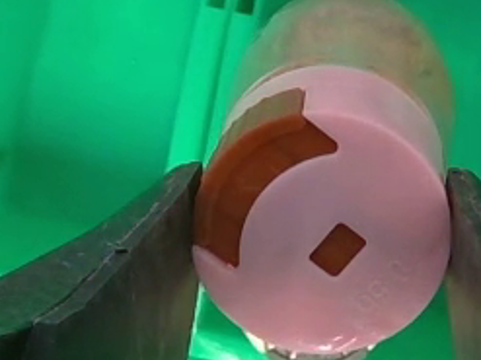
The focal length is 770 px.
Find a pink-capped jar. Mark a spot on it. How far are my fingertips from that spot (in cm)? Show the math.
Where the fingertips would meet: at (322, 188), depth ≈ 14.9 cm
Pink-capped jar: at (324, 228), depth ≈ 13.1 cm
Ahead = object depth - fingertip depth = 13.1 - 14.9 = -1.8 cm
Right of the fingertips ≈ 0.1 cm
Down from the fingertips ≈ 0.5 cm
Total distance = sqrt(ahead^2 + right^2 + down^2) = sqrt((-1.8)^2 + 0.1^2 + 0.5^2) = 1.9 cm
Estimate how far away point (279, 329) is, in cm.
13.6
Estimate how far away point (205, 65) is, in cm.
25.9
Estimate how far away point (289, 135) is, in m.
0.129
